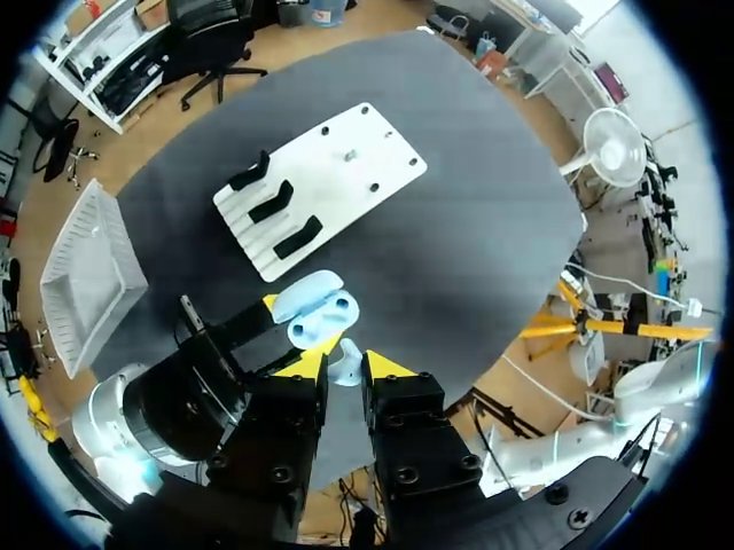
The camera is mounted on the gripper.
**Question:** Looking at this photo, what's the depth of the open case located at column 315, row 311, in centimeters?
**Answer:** Close to 15.3 centimeters.

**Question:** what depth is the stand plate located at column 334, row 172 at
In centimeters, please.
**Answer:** Close to 33.3 centimeters.

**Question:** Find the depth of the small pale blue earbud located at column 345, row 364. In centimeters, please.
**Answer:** The small pale blue earbud located at column 345, row 364 sits about 10.7 centimeters away.

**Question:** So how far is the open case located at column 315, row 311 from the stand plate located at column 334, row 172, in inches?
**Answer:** I'd say 9.6 inches.

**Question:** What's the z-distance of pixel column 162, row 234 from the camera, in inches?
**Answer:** It's about 12.0 inches away.

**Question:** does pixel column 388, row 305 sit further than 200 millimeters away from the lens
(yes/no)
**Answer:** yes

